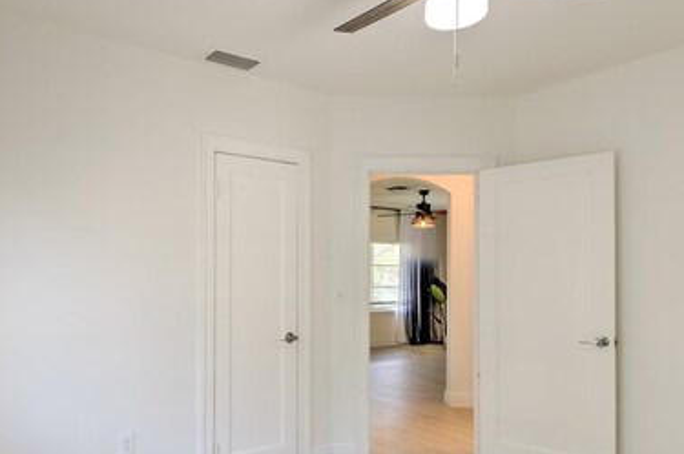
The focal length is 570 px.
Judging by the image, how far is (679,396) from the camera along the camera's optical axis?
3.50m

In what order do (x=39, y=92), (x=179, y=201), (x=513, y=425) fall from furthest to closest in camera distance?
1. (x=513, y=425)
2. (x=179, y=201)
3. (x=39, y=92)

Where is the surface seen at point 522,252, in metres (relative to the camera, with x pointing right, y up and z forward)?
(1.16, -0.19, 4.00)

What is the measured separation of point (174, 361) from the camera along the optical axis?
308 cm

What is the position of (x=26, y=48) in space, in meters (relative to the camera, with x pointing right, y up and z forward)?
(-1.54, 0.88, 2.64)

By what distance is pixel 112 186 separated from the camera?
2.89 meters

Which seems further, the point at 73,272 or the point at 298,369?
the point at 298,369

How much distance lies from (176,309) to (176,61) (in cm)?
142

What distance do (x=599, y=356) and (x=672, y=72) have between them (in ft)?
5.51

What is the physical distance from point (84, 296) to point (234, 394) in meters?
1.15

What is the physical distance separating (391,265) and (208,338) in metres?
8.14

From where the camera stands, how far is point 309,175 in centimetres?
389

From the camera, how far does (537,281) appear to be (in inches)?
155

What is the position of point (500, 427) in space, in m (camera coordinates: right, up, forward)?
(1.05, -1.37, 3.98)

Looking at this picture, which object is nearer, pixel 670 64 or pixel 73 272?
pixel 73 272

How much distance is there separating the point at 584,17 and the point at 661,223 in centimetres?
130

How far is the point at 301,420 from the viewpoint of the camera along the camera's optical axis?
3695mm

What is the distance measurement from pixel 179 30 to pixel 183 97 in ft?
1.43

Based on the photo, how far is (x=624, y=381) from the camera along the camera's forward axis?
146 inches

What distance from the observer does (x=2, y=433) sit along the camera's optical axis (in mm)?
2383

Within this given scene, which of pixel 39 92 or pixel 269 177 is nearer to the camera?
pixel 39 92

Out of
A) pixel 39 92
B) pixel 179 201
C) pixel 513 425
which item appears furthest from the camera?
pixel 513 425

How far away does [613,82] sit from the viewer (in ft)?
12.7
